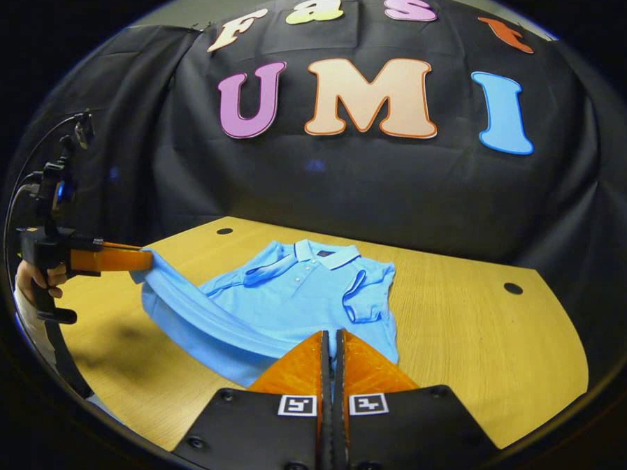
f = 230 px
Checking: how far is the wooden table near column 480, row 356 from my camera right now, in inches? 8.3 inches
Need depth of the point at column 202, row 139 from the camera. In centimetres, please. 71.1 centimetres
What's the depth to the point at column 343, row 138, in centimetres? 55.1 centimetres
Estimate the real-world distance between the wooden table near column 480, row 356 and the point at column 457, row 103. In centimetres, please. 63.2 centimetres
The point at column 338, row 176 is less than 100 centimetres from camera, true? Yes
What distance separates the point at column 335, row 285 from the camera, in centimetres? 42.6 centimetres
